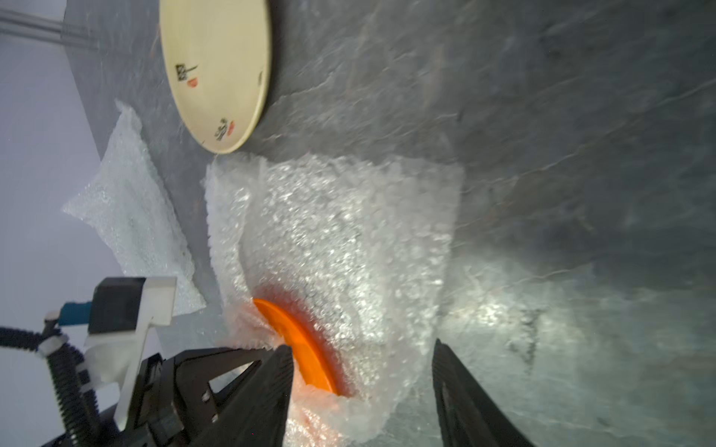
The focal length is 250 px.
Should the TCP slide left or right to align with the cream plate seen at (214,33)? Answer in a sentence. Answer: Relative to the end effector, the cream plate seen at (214,33) falls on the left.
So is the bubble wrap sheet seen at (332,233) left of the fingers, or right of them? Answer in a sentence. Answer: Aligning the TCP with the bubble wrap sheet seen at (332,233) requires a shift to the left.
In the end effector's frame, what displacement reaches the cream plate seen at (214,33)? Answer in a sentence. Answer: In the end effector's own frame, reaching the cream plate seen at (214,33) takes a move of 4.7 in left, 4.9 in up and 7.3 in forward.
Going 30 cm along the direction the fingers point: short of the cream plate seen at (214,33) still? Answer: nope
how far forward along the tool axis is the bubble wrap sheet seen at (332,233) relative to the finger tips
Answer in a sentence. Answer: Moving straight along its axis, the tool tip reaches the level of the bubble wrap sheet seen at (332,233) after 3.7 in.
